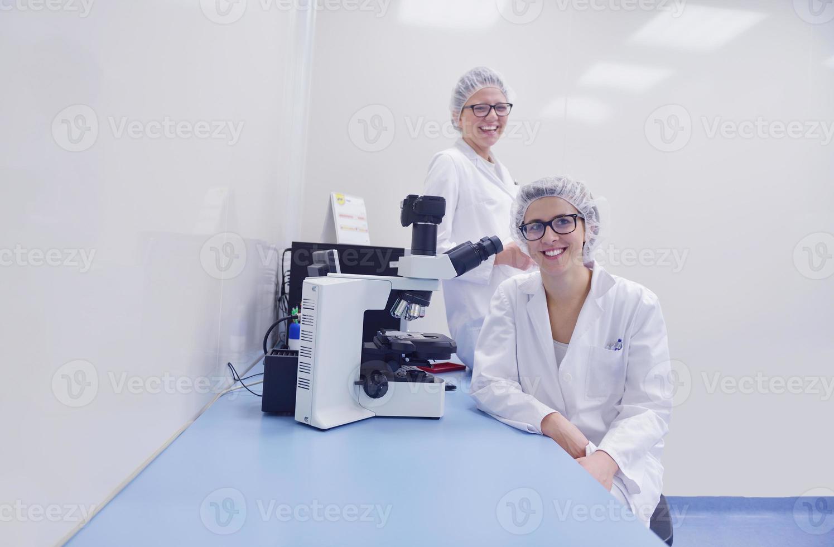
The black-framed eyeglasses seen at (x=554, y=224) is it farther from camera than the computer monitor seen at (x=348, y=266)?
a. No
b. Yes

a.

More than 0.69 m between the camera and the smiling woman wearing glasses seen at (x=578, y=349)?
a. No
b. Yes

b.

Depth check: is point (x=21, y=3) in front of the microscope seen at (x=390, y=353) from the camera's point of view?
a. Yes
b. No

a.

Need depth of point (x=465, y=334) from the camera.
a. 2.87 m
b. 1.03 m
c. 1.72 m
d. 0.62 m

c.

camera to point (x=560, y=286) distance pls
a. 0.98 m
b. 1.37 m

b.

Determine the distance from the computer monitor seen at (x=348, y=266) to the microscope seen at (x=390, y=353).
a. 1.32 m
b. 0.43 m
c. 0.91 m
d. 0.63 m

d.

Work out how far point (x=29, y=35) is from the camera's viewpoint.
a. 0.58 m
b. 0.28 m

a.

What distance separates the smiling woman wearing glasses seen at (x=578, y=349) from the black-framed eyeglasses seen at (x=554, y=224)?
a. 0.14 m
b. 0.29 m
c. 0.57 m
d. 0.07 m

b.

